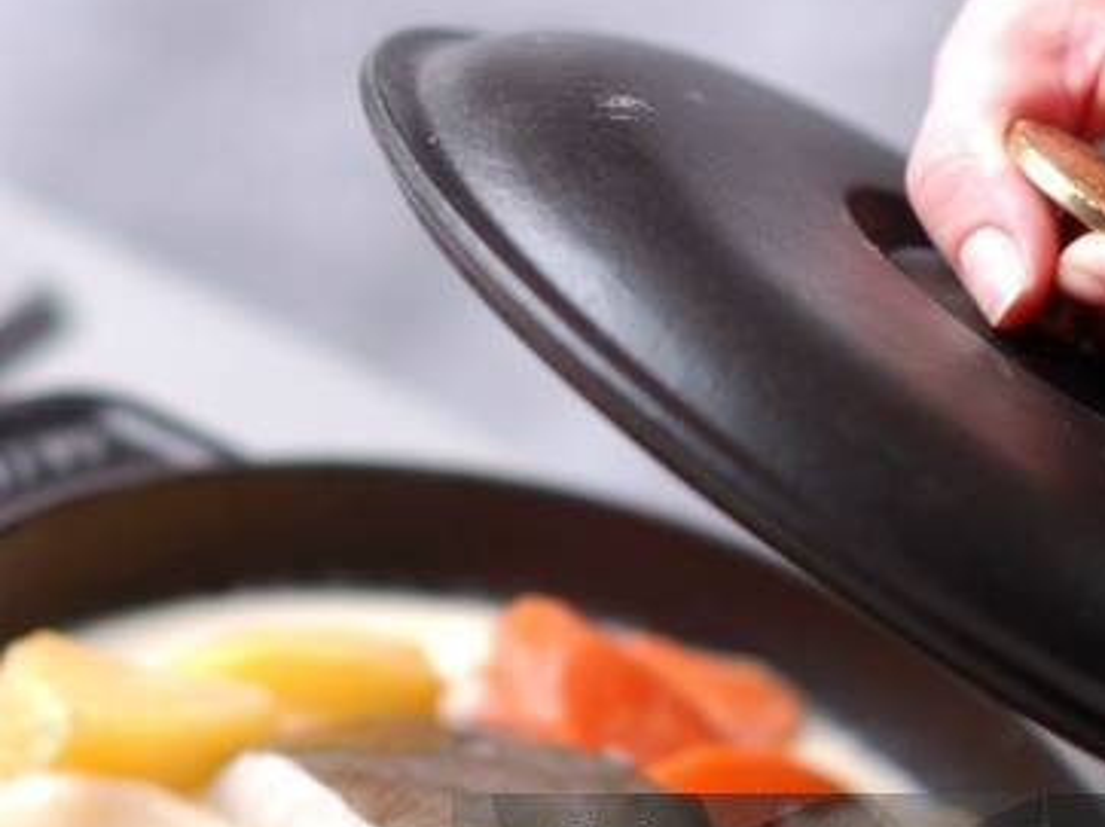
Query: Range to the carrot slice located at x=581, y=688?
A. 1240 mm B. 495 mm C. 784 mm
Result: C
